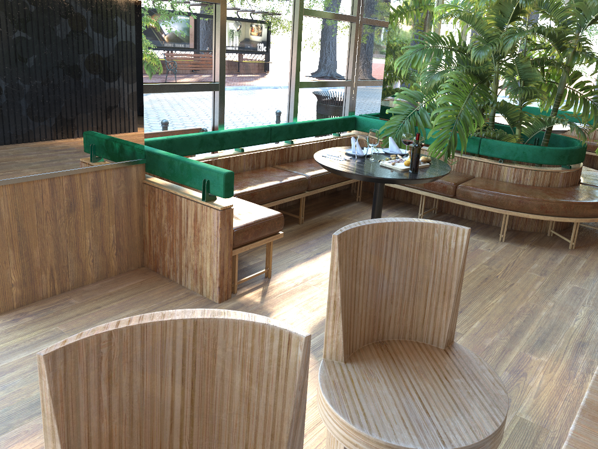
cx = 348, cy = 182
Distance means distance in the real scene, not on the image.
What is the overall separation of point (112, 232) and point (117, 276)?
0.31 m

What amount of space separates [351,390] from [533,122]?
4296 mm

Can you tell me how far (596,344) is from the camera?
3.15 m

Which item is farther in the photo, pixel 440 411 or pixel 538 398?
pixel 538 398

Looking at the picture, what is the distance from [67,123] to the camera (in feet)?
9.93

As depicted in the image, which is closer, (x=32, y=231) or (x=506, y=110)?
(x=32, y=231)

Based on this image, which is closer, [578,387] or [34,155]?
[578,387]

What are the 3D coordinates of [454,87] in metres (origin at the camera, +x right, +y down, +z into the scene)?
(1.04, -0.94, 5.10)

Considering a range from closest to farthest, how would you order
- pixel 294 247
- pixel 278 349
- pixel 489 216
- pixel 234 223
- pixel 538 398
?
pixel 278 349 < pixel 538 398 < pixel 234 223 < pixel 294 247 < pixel 489 216

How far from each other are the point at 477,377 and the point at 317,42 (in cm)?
438

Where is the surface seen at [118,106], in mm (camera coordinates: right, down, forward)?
(-1448, -483, 3260)

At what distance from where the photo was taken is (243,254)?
4.01 m

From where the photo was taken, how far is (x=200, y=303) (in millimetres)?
3244

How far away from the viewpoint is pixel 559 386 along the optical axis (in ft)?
8.90

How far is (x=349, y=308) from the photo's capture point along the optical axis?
1571mm

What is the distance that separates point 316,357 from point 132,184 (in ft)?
5.62

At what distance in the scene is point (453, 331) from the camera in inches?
67.1

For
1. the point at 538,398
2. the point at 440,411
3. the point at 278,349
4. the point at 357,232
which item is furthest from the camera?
the point at 538,398

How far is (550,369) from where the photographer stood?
9.39 feet

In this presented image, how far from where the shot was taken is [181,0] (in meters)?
3.96

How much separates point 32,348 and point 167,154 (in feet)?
4.42

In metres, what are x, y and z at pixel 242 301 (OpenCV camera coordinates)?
(-0.67, 0.76, 3.30)

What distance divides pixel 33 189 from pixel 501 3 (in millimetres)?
4429
